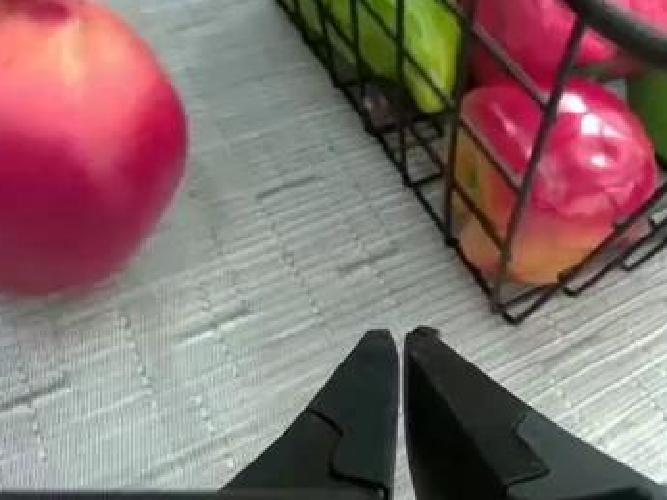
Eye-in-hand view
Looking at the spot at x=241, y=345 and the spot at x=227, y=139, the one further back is the spot at x=227, y=139.
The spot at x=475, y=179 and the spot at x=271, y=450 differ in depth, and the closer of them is the spot at x=271, y=450.
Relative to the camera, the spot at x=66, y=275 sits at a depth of 0.165 m.
